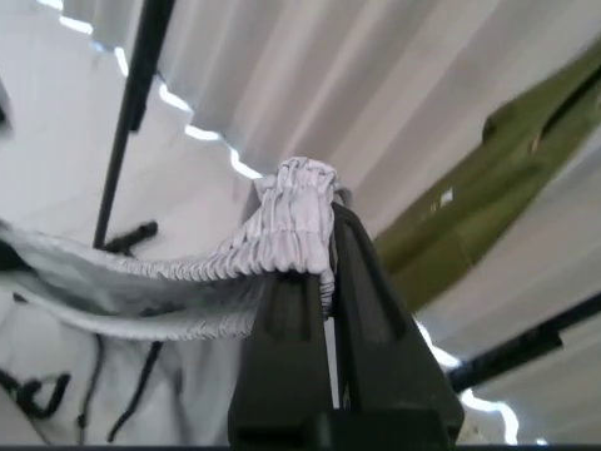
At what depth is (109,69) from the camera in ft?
5.141

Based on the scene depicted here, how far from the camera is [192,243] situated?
4.111 feet

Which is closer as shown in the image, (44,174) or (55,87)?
(44,174)

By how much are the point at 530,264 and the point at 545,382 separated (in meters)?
0.429

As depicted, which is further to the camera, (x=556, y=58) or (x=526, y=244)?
(x=526, y=244)

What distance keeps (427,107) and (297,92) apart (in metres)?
0.434

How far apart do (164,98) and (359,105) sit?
2.748 ft

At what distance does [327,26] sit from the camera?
3.907 ft

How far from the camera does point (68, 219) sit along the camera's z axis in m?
1.091

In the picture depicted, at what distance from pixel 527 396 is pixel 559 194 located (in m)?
0.725

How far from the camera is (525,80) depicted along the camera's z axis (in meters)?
0.973

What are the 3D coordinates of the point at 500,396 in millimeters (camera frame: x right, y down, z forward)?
(689, 591, 1413)

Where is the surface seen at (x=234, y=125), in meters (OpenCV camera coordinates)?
(-0.255, -0.383, 1.546)

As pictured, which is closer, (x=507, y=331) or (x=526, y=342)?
(x=526, y=342)

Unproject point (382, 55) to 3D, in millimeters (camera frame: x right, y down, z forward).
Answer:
(229, -477, 1141)

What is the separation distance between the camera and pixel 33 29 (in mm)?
1507

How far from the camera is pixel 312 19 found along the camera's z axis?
1202mm

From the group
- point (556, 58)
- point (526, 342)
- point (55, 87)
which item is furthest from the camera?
point (55, 87)

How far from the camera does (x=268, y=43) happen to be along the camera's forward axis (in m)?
1.319

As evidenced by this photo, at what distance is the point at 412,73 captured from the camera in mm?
1116

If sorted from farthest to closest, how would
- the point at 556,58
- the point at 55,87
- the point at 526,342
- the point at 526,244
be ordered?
the point at 55,87 → the point at 526,244 → the point at 556,58 → the point at 526,342

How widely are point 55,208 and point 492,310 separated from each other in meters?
1.335

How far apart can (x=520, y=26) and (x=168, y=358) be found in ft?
3.751
